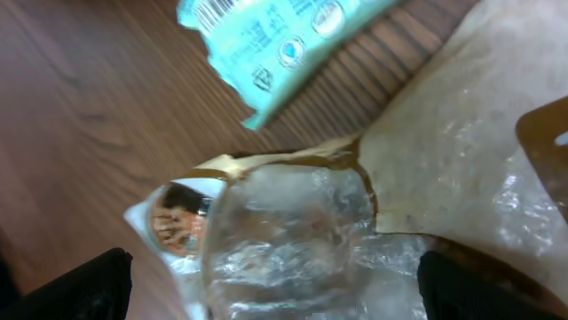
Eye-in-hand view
Straight-line range from the fingertips to the teal packet: 92 millimeters.
